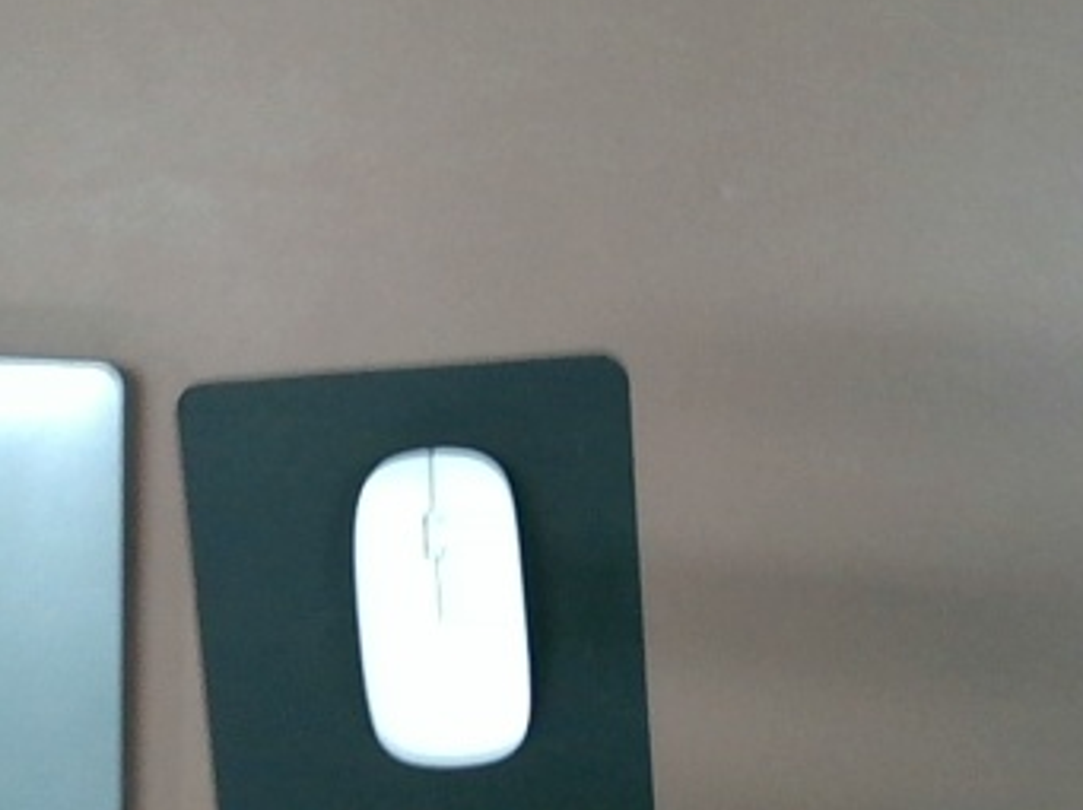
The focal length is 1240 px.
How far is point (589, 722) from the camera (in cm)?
44.5
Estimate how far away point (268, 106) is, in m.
0.43
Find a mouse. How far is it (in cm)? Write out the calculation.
Location: (439, 525)
Edge pixels: (428, 450), (454, 767)
Span in pixels = √((454 − 428)² + (767 − 450)²) = 318 px
Actual span ≈ 11.3 cm
Distance from the camera = focal length × actual span / span in pixels = 1240 × 11.3 / 318 = 44.1 cm
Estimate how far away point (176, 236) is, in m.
0.44
